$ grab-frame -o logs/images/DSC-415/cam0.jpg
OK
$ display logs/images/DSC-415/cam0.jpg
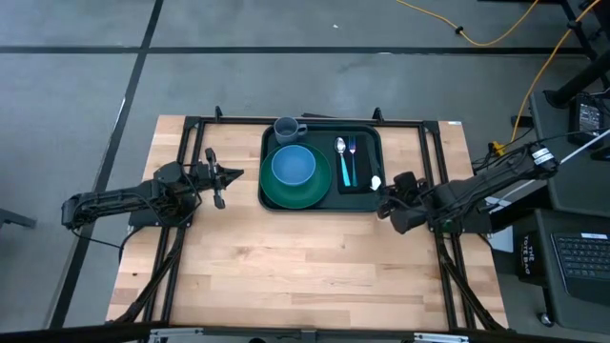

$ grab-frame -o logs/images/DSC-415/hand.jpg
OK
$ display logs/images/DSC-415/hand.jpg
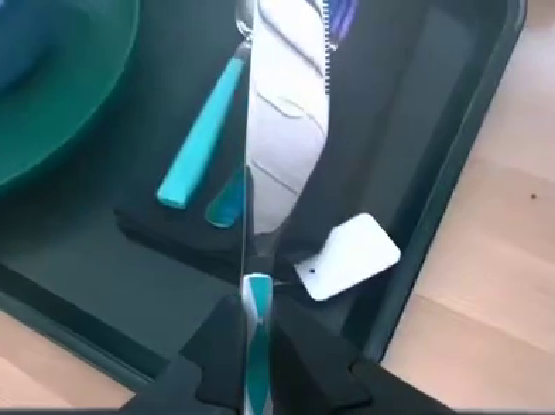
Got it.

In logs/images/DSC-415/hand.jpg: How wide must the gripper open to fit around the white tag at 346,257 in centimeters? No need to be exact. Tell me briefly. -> 3 cm
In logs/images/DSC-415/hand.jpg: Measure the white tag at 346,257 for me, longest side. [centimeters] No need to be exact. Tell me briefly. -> I'd guess 5 cm.
